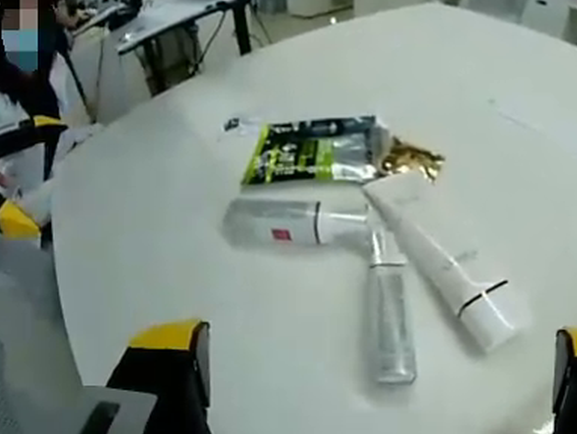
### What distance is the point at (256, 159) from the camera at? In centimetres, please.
Depth: 36 centimetres.

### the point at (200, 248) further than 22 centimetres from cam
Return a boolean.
True

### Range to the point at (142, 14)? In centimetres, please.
It's about 65 centimetres away.

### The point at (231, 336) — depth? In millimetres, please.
233 millimetres or so.

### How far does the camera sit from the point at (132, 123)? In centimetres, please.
Looks like 51 centimetres.

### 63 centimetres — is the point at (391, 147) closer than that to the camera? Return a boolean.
True

